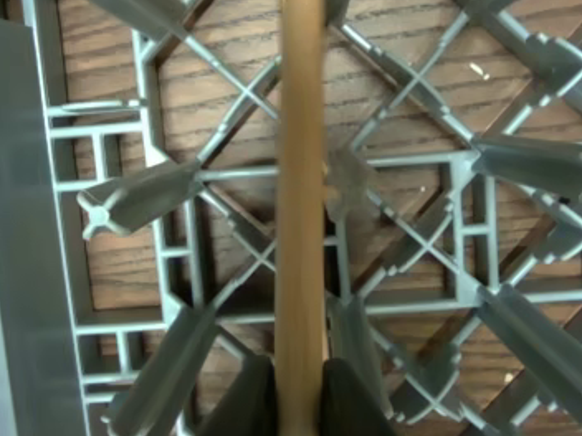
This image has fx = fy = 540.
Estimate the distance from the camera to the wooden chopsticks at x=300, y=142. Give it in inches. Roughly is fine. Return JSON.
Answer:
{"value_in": 3}
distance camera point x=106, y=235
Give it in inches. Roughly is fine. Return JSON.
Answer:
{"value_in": 8}
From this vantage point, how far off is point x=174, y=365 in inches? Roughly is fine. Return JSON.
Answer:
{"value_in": 6}
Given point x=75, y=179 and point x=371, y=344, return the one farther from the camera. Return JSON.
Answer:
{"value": "point x=75, y=179"}
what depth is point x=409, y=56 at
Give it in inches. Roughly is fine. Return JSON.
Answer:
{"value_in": 7}
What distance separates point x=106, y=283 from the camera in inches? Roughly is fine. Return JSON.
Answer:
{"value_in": 8}
